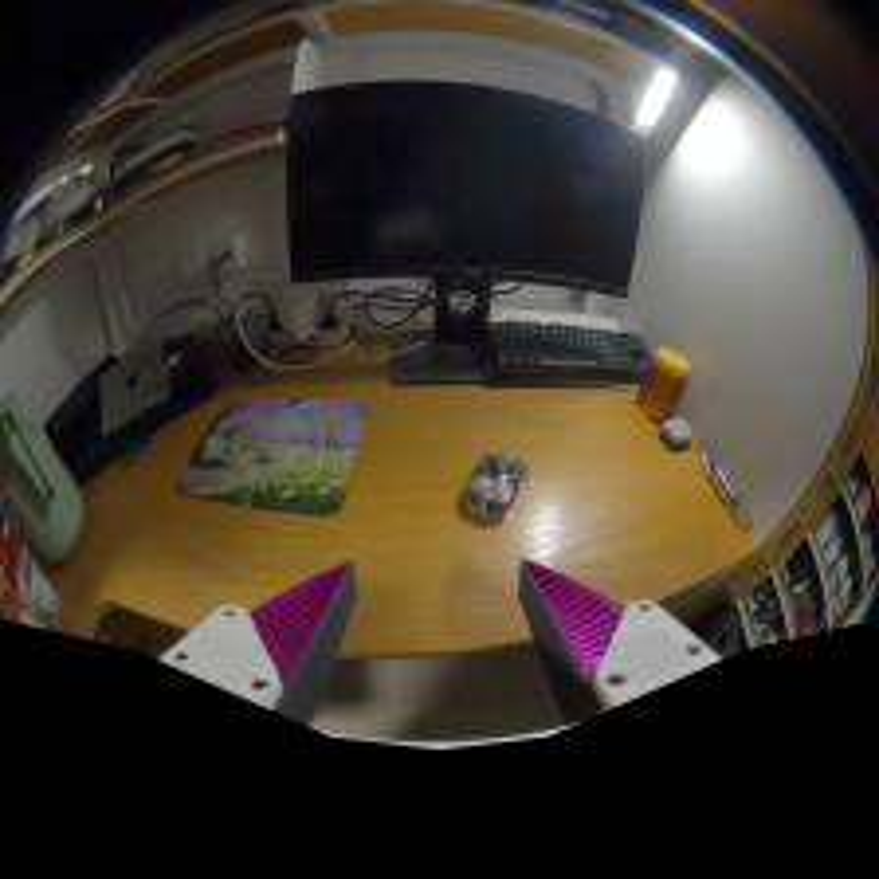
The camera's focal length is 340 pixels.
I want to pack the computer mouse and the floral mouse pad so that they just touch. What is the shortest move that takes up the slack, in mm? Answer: 141 millimetres
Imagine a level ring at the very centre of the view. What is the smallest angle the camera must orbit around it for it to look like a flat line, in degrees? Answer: 43°
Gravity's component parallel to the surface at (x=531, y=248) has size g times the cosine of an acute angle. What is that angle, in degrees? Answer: 3°
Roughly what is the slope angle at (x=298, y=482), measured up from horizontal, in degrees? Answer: 2°
